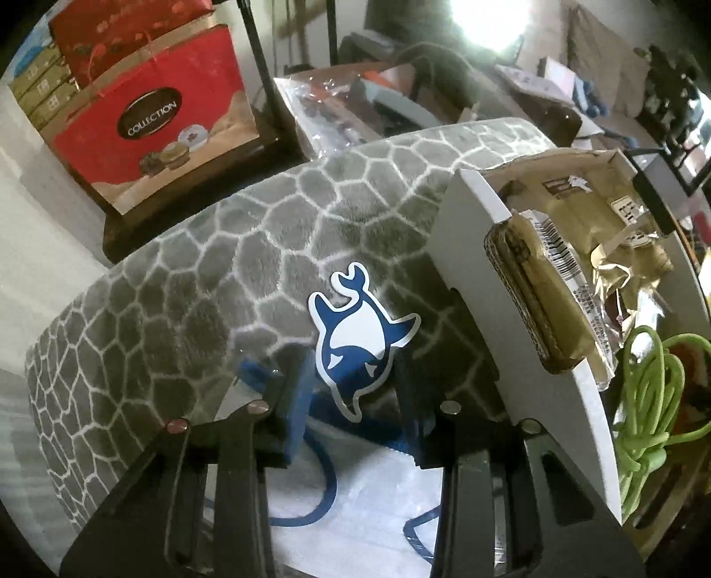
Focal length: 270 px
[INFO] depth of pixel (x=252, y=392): 12 centimetres.
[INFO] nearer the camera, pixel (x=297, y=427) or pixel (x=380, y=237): Pixel (x=297, y=427).
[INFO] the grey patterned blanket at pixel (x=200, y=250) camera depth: 14 centimetres.
